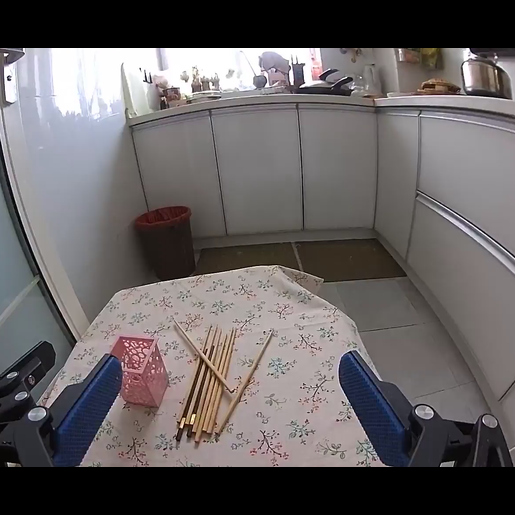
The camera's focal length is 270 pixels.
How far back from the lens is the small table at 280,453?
About 30.3 cm from the camera.
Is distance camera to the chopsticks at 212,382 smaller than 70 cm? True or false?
true
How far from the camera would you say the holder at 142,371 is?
It's 33.2 cm away.
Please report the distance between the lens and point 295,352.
I'd say 47.7 cm.
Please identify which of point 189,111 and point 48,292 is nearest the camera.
Point 48,292 is in front.
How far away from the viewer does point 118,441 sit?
That's 30.9 cm.
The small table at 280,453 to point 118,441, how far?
Close to 25.1 cm.
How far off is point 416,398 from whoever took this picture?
Roughly 59.1 cm from the viewpoint.
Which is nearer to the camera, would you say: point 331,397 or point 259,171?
Point 331,397 is in front.
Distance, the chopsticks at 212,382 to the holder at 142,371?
Around 13.4 cm, point to point.
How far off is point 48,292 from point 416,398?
About 97.9 cm.
